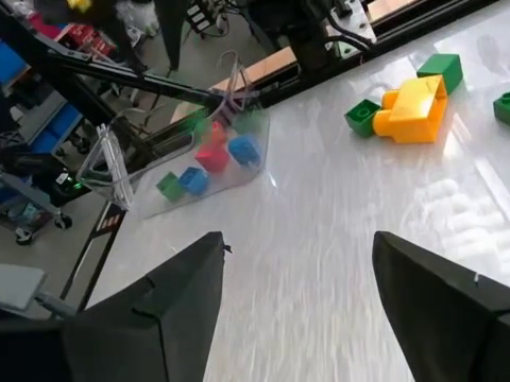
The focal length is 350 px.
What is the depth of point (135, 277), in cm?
44.8
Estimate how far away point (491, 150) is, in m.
0.296
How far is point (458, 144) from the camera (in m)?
0.318
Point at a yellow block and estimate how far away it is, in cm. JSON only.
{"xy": [408, 118], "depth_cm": 32.6}
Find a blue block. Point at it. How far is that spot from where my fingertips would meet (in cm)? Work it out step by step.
Where the fingertips would meet: at (296, 249), depth ≈ 10.9 cm
Blue block: at (193, 180), depth ≈ 46.7 cm
Ahead = object depth - fingertip depth = 46.7 - 10.9 = 35.8 cm
Right of the fingertips ≈ -10.3 cm
Down from the fingertips ≈ -3.1 cm
Distance = sqrt(ahead^2 + right^2 + down^2) = sqrt(35.8^2 + (-10.3)^2 + (-3.1)^2) = 37.4 cm
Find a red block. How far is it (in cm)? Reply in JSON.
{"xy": [213, 157], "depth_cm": 43.5}
